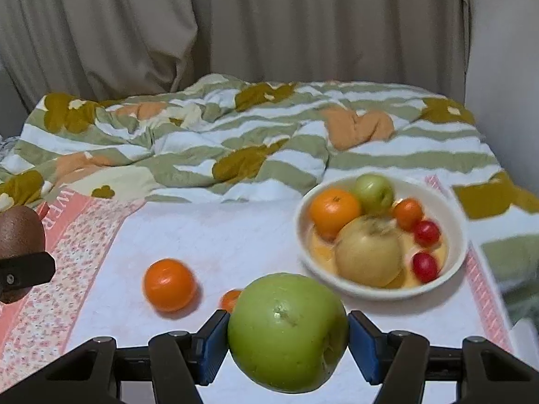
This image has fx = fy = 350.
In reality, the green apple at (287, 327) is 44 millimetres wide.
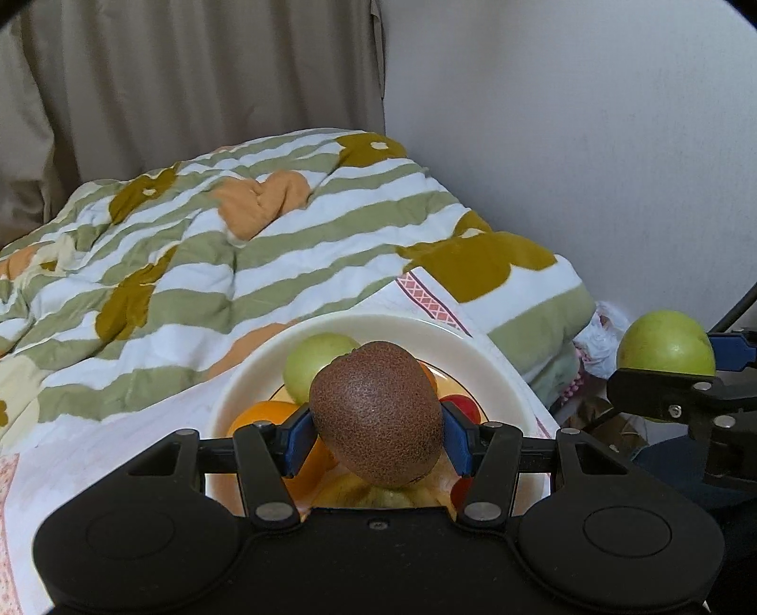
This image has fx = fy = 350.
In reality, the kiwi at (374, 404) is 48 millimetres wide.
